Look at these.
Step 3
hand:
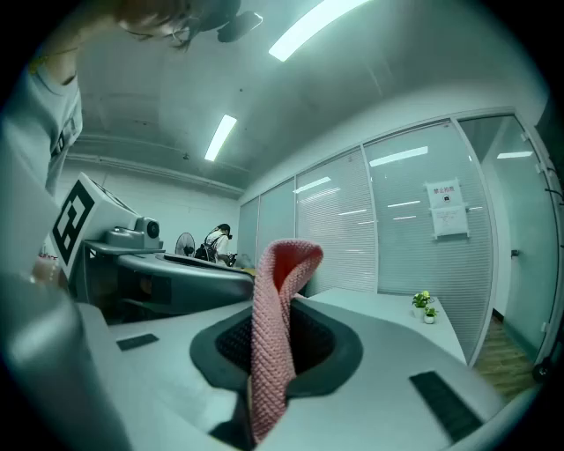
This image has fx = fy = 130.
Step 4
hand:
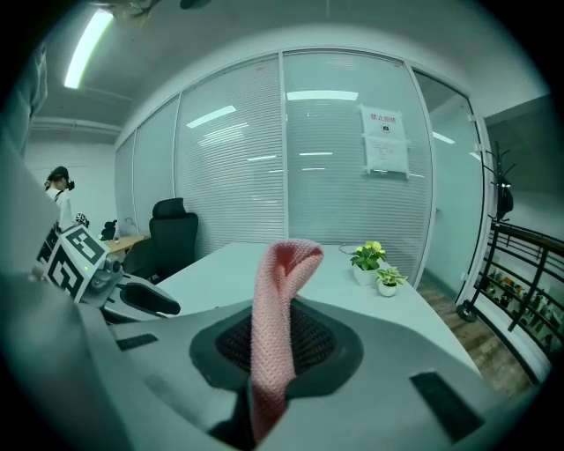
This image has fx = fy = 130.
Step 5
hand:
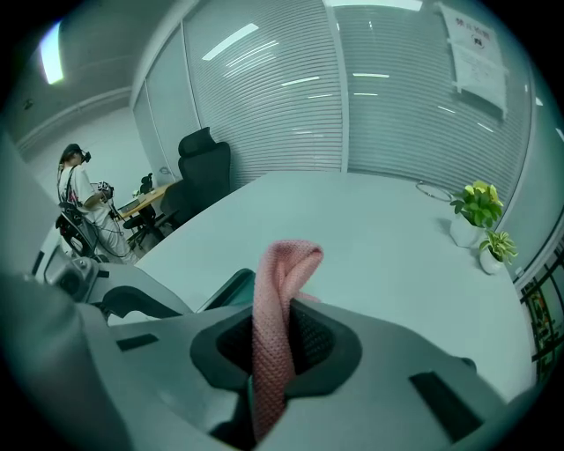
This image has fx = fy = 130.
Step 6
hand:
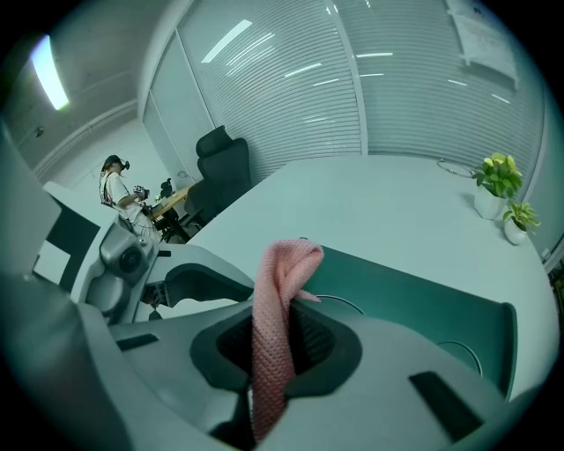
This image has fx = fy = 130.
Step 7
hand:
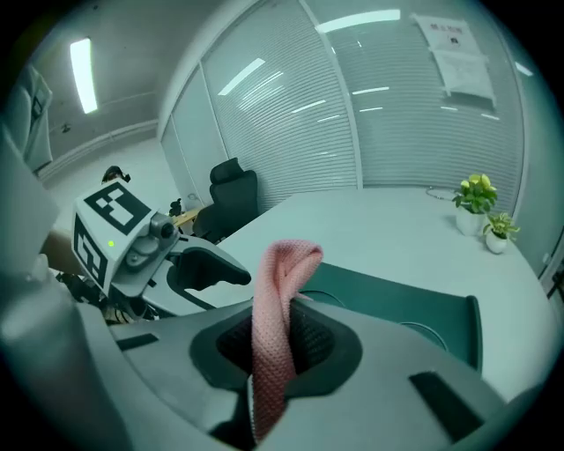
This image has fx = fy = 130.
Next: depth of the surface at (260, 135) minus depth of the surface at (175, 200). -142.4 cm
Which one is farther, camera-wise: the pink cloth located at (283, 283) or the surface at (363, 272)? The surface at (363, 272)
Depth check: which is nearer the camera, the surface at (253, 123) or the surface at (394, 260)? The surface at (394, 260)
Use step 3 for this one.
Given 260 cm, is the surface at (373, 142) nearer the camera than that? Yes
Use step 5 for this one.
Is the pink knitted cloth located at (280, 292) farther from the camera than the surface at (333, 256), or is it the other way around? The surface at (333, 256)
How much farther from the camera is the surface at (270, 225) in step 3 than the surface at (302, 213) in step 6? 201.2 cm
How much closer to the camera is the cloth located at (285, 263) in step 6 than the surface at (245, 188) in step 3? 321.7 cm
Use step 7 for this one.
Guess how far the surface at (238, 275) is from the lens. 17.0 cm
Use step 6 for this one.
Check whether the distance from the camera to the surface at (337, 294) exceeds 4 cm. Yes
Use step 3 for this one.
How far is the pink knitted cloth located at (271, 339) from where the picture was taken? 6.2 cm
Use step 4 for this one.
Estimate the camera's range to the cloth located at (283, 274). 9.9 cm
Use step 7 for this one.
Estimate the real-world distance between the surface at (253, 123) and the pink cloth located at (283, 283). 109.5 cm
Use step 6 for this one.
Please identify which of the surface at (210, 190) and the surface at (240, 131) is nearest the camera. The surface at (240, 131)
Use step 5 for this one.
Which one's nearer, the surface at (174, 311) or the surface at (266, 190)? The surface at (174, 311)
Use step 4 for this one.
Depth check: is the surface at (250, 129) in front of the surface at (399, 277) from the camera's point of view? No
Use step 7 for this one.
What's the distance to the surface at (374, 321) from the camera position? 5.2 cm
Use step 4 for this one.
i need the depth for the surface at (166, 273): 91.8 cm
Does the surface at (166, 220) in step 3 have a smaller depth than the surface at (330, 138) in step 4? No
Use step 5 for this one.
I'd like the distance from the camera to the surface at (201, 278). 22.2 cm
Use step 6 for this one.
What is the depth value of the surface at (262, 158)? 89.7 cm
